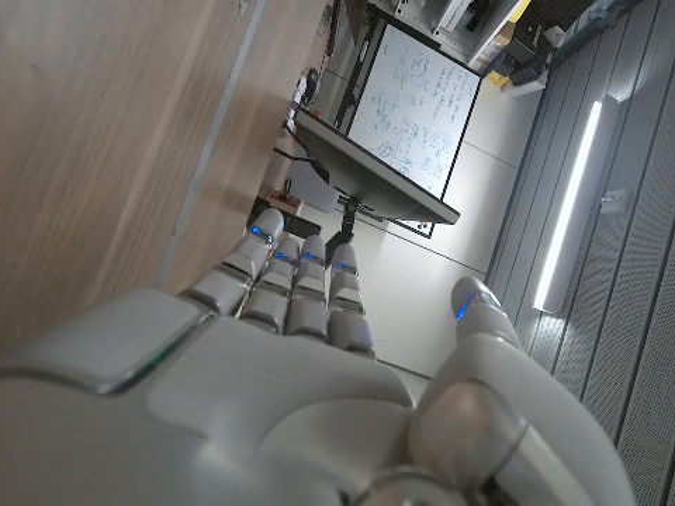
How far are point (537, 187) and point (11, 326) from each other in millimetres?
2609

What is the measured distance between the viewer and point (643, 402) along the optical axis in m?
1.103

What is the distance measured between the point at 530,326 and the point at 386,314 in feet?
3.308

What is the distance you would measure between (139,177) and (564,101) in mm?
2803

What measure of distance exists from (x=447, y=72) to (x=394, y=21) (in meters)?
0.468

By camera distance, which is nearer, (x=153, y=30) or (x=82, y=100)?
(x=82, y=100)

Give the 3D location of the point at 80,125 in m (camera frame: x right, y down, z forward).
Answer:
(-0.119, -0.055, 0.162)

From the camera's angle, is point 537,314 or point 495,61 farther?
point 495,61

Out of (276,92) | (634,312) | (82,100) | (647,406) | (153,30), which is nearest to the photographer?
(82,100)

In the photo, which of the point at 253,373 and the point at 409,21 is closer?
the point at 253,373

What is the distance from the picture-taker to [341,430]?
2.39 inches

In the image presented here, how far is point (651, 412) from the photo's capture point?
42.04 inches

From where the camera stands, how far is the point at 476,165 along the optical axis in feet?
7.939

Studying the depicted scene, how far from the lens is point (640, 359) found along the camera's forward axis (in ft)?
3.810

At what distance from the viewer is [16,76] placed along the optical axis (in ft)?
0.420

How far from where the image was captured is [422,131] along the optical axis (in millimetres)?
2108

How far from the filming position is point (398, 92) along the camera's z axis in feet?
6.863

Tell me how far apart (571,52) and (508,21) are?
2.422 ft

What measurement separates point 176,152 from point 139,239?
6.6 cm

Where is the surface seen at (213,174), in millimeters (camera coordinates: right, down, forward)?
(-125, -74, 337)

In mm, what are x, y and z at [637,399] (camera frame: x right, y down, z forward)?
(1219, 551, 1124)

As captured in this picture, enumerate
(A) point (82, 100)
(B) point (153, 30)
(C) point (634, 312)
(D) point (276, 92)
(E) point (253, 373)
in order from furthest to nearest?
(C) point (634, 312) > (D) point (276, 92) > (B) point (153, 30) > (A) point (82, 100) > (E) point (253, 373)

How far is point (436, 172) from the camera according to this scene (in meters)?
2.124
